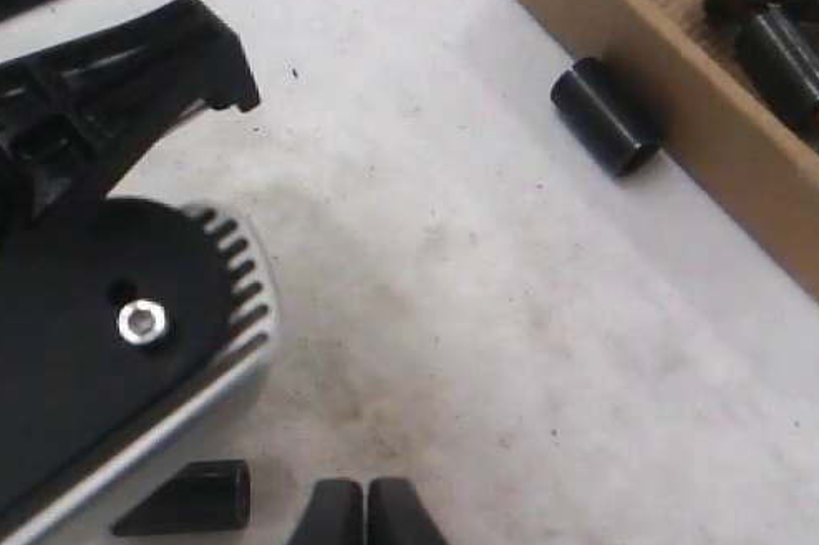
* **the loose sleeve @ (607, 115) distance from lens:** 9.5 in.
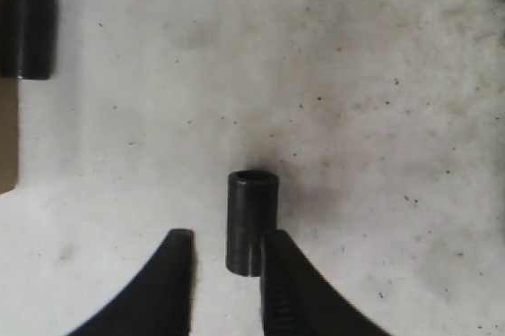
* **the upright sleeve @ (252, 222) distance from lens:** 6.0 in.
